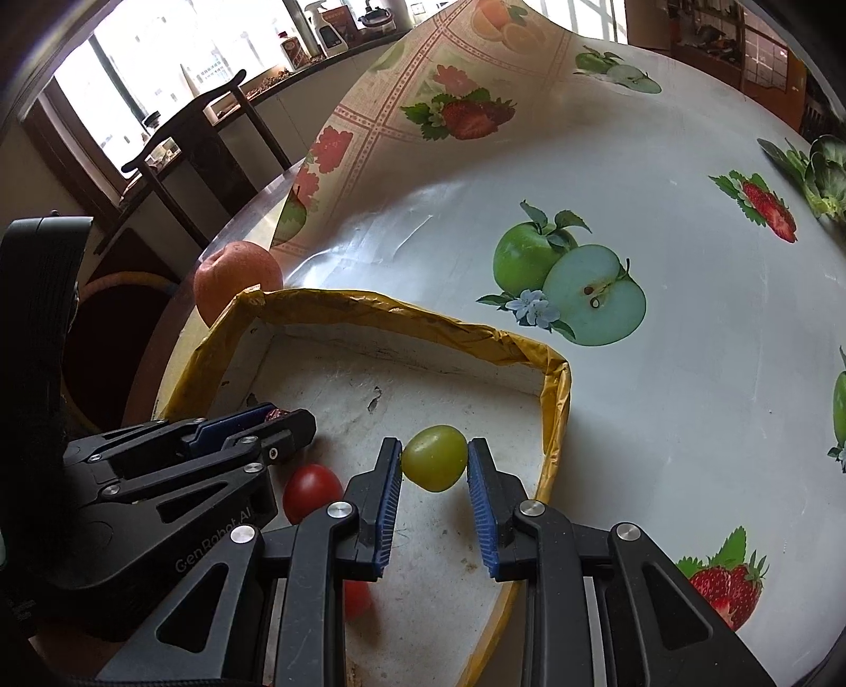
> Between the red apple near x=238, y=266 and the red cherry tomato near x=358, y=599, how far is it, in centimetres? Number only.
20.1
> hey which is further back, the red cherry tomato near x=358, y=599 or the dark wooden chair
dark wooden chair
